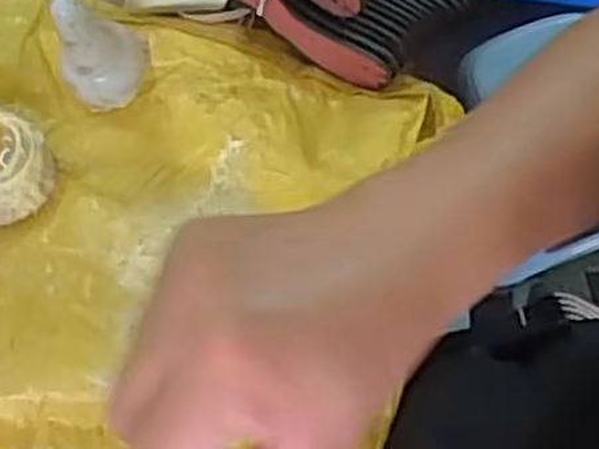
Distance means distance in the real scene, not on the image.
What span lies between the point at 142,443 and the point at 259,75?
18.89 inches

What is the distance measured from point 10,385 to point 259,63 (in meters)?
0.316

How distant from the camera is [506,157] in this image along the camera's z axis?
0.327m

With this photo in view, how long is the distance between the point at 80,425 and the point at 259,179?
8.69 inches

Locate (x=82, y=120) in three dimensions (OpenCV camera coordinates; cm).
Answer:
(-17.8, -8.5, 70.5)

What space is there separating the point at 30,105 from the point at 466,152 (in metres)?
0.481

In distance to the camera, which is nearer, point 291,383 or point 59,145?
point 291,383

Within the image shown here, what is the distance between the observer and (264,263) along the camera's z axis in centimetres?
27.2

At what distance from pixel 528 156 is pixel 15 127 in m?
0.442

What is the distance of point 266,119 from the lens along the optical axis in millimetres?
688

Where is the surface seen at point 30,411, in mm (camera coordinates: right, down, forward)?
(-180, 124, 587)

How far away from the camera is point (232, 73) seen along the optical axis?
70.3 cm

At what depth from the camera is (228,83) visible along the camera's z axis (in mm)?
701

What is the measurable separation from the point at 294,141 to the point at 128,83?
0.466 feet

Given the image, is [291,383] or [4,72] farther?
[4,72]

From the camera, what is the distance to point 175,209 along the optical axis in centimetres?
67.0

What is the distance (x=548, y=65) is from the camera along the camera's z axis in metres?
0.362

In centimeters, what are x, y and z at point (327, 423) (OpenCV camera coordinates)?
(0.7, 5.7, 26.7)

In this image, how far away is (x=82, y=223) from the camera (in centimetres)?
65.3

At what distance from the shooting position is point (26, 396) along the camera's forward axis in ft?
1.916
